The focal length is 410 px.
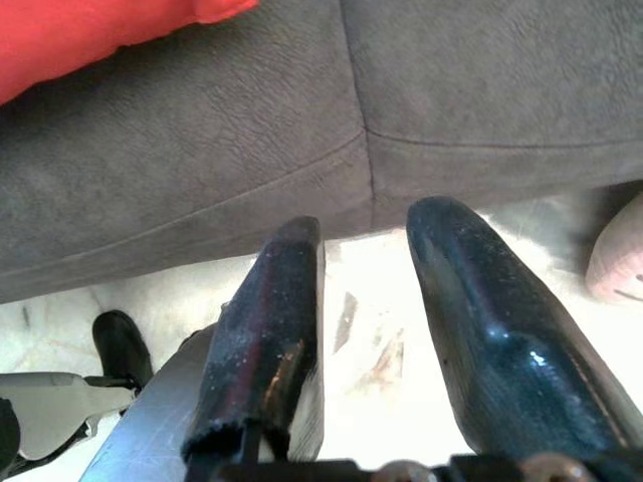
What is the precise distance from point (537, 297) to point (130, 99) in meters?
0.21

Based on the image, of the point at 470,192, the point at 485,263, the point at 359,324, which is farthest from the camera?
the point at 359,324

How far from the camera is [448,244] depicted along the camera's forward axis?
0.237ft

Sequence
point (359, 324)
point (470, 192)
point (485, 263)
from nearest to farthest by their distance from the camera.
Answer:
point (485, 263) → point (470, 192) → point (359, 324)

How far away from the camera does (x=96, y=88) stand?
0.676ft

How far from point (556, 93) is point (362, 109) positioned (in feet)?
0.35

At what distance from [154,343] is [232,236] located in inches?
19.10

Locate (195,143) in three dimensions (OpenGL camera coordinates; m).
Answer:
(-0.067, 0.050, -0.221)

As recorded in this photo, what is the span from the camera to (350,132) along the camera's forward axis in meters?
0.23

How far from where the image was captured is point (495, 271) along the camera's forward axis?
63 mm

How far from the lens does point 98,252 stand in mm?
252

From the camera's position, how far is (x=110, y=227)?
24.0 cm

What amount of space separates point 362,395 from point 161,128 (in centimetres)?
54.8

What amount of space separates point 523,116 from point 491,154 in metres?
0.03

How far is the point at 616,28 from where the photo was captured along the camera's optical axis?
210 millimetres

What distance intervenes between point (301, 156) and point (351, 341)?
470 mm

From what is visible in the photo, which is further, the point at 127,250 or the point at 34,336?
the point at 34,336

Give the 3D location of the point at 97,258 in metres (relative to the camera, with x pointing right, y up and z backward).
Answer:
(-0.140, -0.015, -0.256)

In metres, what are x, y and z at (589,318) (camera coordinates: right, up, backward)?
(0.421, -0.131, -0.630)

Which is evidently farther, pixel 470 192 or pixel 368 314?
pixel 368 314

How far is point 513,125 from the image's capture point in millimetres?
231

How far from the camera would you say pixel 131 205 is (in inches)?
9.19

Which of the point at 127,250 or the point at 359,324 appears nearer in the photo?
the point at 127,250
